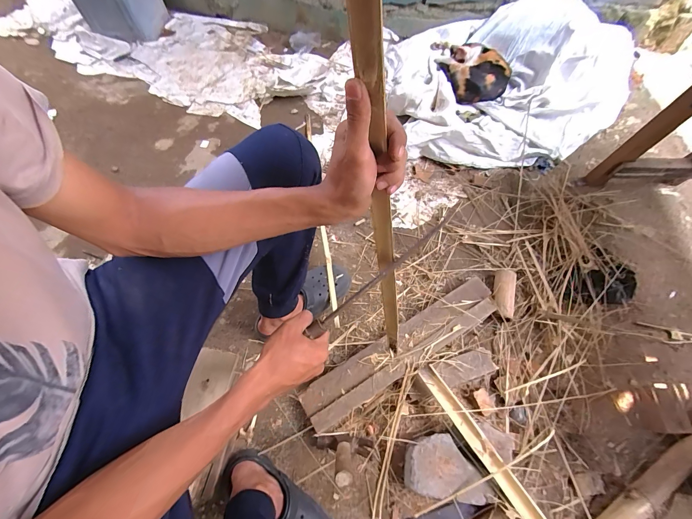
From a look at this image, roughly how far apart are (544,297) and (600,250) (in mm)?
192

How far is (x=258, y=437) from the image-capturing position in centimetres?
68.6

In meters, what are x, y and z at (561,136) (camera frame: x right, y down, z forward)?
(0.768, -0.437, 1.073)

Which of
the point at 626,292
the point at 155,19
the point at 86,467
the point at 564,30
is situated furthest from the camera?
the point at 155,19

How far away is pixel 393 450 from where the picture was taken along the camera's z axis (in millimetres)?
686

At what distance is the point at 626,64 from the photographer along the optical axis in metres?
1.05

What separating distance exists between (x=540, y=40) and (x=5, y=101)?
1.49 m

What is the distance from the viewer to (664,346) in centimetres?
79.7

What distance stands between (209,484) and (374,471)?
0.34m

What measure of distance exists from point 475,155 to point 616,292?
563 millimetres

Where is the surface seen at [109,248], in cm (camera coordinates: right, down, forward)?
(-26.8, -1.2, 34.1)

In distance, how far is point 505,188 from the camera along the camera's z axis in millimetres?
1000

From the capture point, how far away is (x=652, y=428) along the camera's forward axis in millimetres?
706

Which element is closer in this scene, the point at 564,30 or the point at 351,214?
the point at 351,214

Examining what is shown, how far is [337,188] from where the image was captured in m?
0.29

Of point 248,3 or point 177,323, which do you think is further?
point 248,3

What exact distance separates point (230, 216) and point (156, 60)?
1292mm

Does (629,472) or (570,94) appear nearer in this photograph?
(629,472)

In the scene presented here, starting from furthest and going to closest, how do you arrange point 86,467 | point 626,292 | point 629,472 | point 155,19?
1. point 155,19
2. point 626,292
3. point 629,472
4. point 86,467

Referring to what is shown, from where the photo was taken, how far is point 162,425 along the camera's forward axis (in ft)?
1.12

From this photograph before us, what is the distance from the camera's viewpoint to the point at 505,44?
117.0 cm

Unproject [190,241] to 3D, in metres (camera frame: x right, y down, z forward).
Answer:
(-0.174, -0.020, 0.338)

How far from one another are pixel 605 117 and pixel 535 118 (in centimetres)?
23.6
